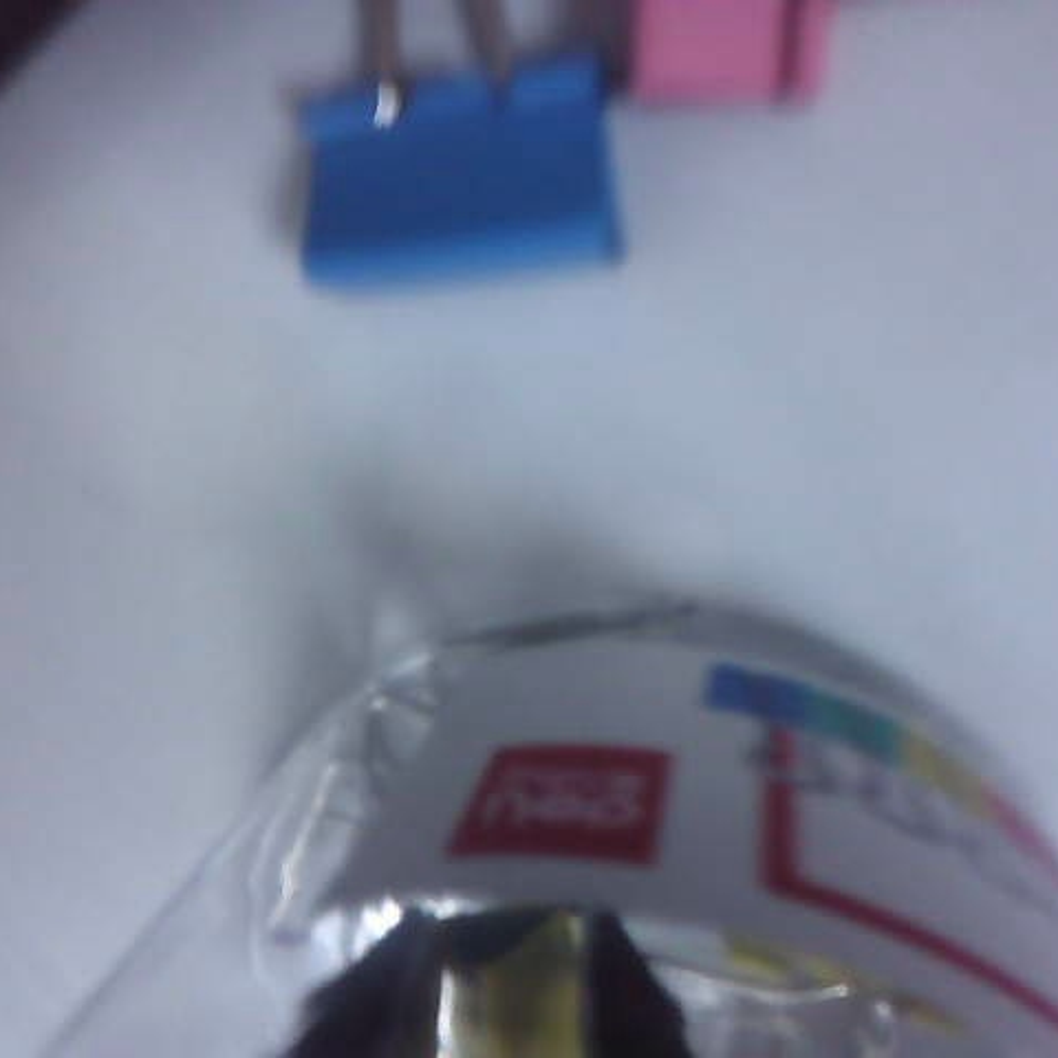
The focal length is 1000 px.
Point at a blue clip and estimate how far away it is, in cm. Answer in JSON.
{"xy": [452, 175], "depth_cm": 8.0}
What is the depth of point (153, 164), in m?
0.090
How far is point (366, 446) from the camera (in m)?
0.097
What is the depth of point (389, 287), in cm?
9.1
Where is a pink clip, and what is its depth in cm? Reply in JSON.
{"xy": [697, 49], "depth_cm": 7.4}
